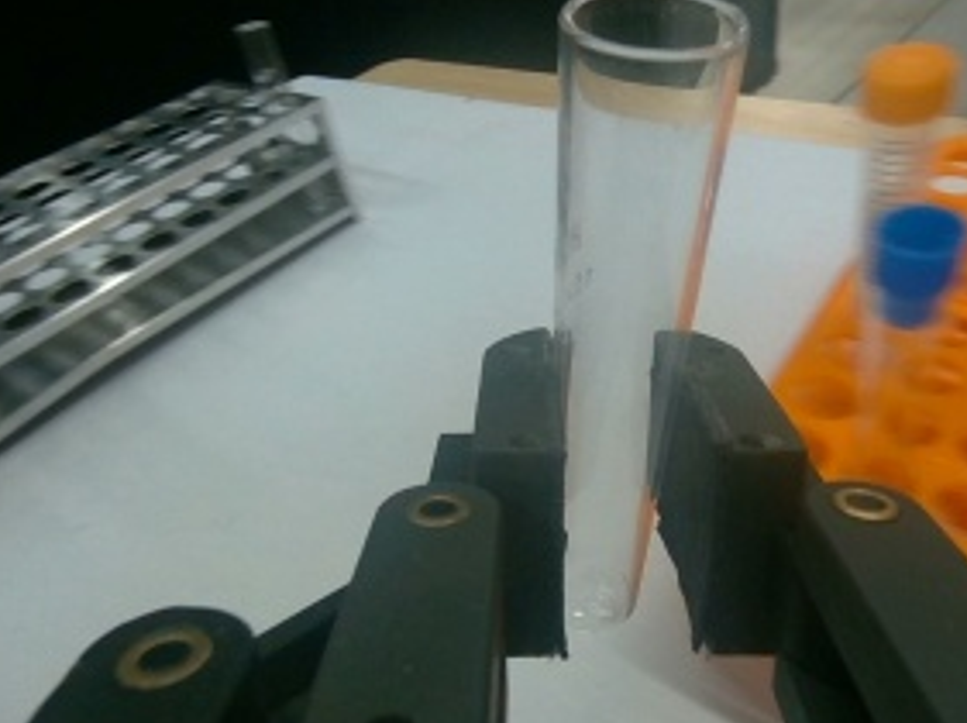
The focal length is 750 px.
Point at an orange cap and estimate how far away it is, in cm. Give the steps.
Position in the image: (910, 70)
Endpoints: (865, 82), (954, 82)
Span in pixels = 954 - 865 = 89 px
Physical span: about 2.0 cm
Distance = focal length * physical span / span in pixels = 750 * 2.0 / 89 = 16.9 cm
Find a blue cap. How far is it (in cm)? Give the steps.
Position in the image: (920, 235)
Endpoints: (908, 324), (927, 205)
Span in pixels = sqrt((927 - 908)^2 + (324 - 205)^2) = 121 px
Physical span: about 2.2 cm
Distance = focal length * physical span / span in pixels = 750 * 2.2 / 121 = 13.6 cm
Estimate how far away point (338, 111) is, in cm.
58.4
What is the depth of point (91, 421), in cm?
33.9
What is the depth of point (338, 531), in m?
0.270
